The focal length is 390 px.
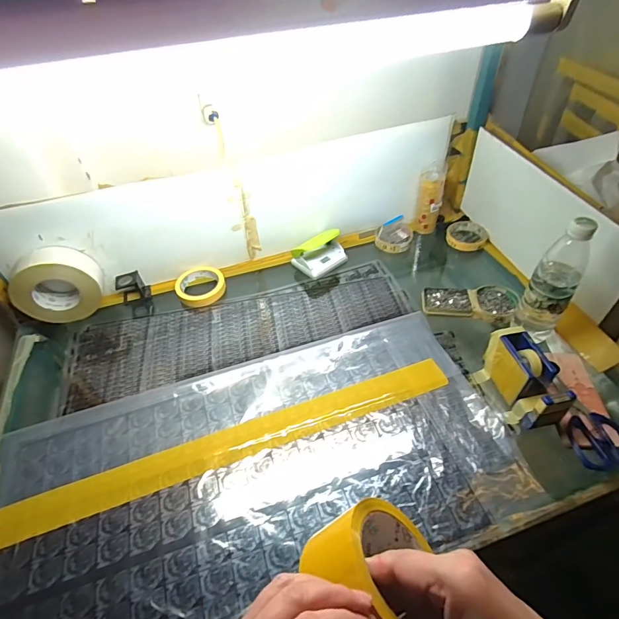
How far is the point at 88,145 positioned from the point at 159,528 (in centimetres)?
74.6

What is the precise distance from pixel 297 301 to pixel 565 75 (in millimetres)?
723

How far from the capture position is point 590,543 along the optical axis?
84.5 cm

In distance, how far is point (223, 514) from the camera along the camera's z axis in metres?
0.515

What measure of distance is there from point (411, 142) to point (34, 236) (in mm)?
757

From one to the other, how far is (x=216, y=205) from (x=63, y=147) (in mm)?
331

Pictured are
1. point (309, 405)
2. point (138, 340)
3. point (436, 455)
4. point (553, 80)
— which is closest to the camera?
point (436, 455)

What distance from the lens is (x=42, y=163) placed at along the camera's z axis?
2.497 feet

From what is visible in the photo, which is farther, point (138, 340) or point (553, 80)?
point (553, 80)

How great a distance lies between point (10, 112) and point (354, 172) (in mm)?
656

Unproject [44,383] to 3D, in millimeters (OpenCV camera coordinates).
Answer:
(-532, 149, 792)

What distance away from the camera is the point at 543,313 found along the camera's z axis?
0.631m

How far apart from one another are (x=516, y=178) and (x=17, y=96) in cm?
93.1

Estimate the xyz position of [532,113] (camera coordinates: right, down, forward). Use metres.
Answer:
(0.521, -0.457, 0.921)

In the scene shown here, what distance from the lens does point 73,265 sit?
74.7 centimetres

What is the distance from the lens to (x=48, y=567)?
485 millimetres

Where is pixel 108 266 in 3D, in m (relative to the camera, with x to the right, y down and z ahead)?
(-0.401, -0.085, 0.785)

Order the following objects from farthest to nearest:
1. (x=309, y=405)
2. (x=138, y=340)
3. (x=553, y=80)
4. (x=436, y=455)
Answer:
(x=553, y=80) > (x=138, y=340) > (x=309, y=405) > (x=436, y=455)

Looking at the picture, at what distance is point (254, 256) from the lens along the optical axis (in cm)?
89.0

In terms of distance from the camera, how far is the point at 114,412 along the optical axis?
24.62 inches

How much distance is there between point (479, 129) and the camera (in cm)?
82.2

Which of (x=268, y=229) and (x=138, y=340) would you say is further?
(x=268, y=229)

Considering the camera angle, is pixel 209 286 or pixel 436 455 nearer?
pixel 436 455
